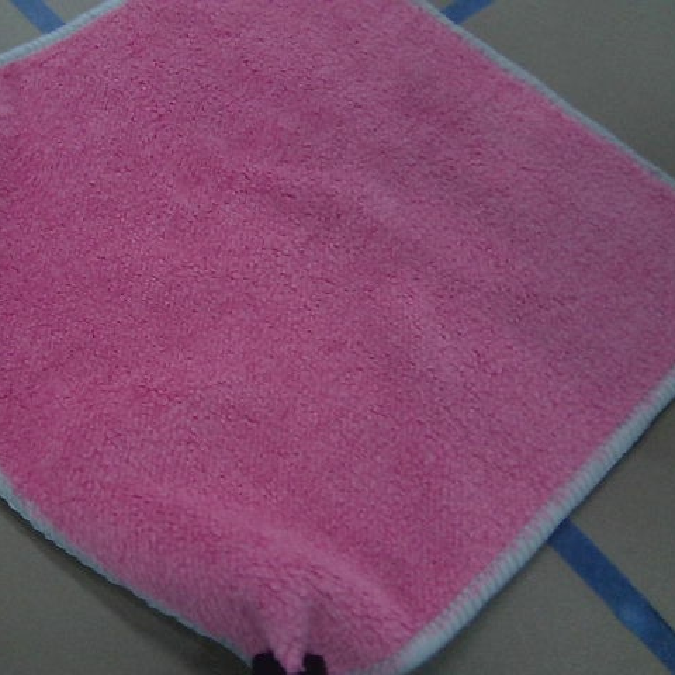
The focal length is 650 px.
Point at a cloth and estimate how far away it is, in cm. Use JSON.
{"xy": [258, 325], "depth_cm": 20.3}
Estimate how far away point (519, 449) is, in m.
0.19
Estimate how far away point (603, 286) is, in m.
0.21
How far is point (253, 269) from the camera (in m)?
0.21
